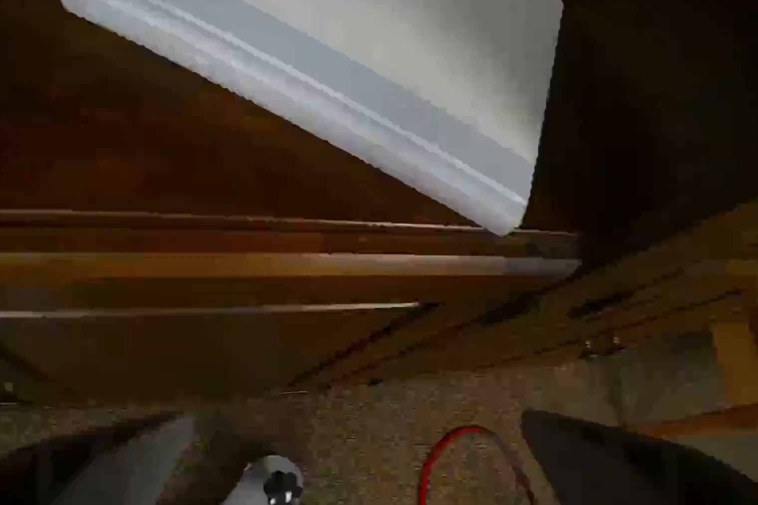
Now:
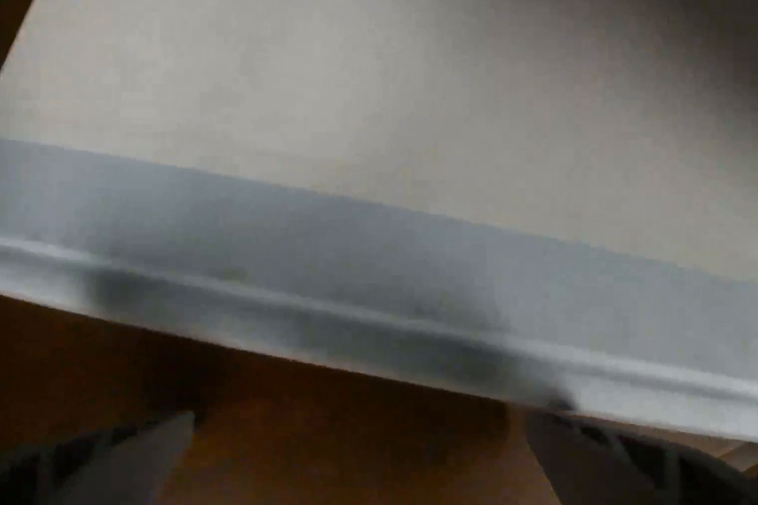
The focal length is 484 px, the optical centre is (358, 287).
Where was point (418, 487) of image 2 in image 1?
[283, 176]
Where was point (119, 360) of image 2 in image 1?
[133, 64]
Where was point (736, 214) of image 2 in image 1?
[472, 91]
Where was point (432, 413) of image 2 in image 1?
[300, 145]
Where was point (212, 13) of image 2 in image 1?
out of view
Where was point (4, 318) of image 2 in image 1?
[70, 26]
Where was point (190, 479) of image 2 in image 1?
[153, 130]
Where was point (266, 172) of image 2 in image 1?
out of view
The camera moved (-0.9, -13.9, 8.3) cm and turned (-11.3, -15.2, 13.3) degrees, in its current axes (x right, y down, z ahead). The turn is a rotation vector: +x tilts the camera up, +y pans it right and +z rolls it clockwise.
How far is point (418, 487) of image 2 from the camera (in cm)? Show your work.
In image 1: (283, 176)
Lens distortion: small
Corrected for the turn = (283, 176) rotated by (11.3, 15.2, -13.3) degrees = (374, 79)
Shift in y = 79 − 487 = -408 px
Pixels from centre = 79 − 287 = -208 px
Depth = (focal length × move down − pixels from centre × move ahead) ÷ shift = (484 × (-13.9) − (-208) × 8.3) ÷ (-408) = (-6727.6 − (-1726.4)) ÷ (-408) = -5001.2 ÷ (-408) = 12.3 cm
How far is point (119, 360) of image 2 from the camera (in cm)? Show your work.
In image 1: (133, 64)
Lens distortion: too large to triangulate
Estimated depth ≈ 12.2 cm
